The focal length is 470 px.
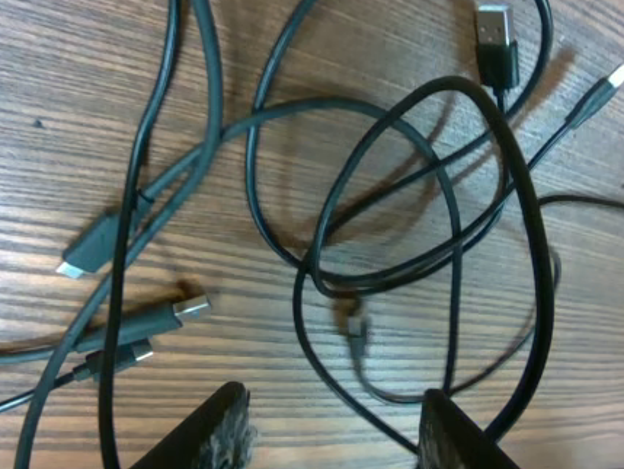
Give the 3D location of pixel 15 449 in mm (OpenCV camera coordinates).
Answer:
(-120, 87, 196)

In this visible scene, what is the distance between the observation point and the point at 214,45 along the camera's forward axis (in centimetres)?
14.2

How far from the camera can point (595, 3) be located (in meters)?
0.178

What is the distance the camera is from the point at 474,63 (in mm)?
174

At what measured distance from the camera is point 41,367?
0.181 m

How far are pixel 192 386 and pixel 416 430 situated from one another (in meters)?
0.155

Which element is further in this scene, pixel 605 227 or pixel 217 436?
pixel 605 227

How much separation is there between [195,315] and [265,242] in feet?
0.135

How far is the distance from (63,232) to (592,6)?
211 millimetres

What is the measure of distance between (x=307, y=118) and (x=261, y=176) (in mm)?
26

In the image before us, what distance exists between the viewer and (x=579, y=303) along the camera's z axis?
11.09 inches

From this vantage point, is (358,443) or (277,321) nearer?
(277,321)

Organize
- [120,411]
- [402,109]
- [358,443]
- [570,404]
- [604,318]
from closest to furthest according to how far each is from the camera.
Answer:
[402,109] < [120,411] < [358,443] < [604,318] < [570,404]

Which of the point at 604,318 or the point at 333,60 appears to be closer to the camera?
the point at 333,60

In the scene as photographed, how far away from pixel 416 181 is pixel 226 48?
0.091 metres

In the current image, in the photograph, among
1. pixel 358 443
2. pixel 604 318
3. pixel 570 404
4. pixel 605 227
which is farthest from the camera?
pixel 570 404

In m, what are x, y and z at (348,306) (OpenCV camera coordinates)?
(0.017, 0.033, 0.217)

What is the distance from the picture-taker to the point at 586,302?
285 millimetres

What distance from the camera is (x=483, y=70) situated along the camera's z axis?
175 millimetres

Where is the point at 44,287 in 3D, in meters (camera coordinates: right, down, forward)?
(-0.091, 0.018, 0.165)

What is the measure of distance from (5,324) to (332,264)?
0.121 metres

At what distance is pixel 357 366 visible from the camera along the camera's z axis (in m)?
0.241

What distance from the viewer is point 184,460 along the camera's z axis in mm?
63
